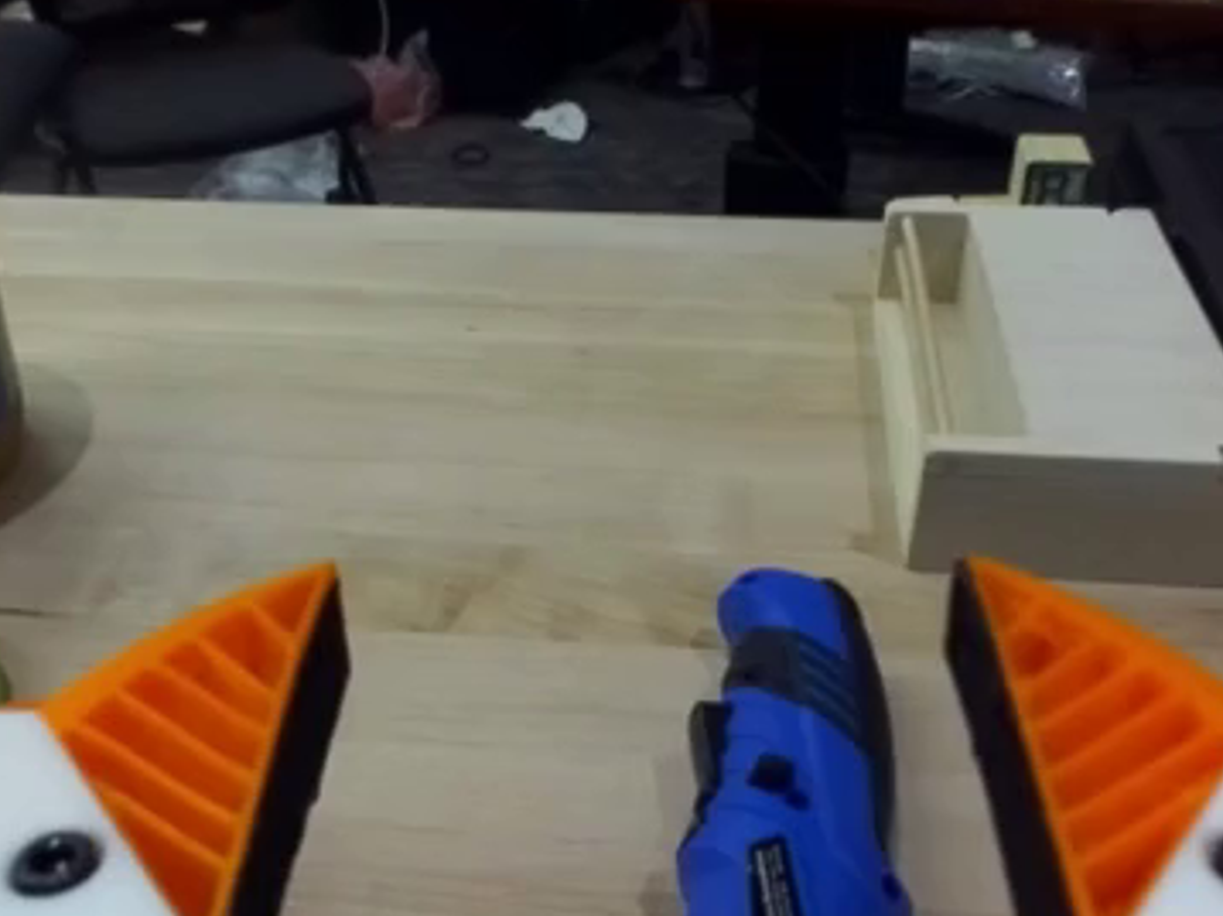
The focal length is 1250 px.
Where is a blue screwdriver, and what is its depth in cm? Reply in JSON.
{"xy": [790, 845], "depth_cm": 29.1}
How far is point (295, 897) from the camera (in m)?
0.33
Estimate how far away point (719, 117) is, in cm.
301.8
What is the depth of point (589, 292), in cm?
58.2
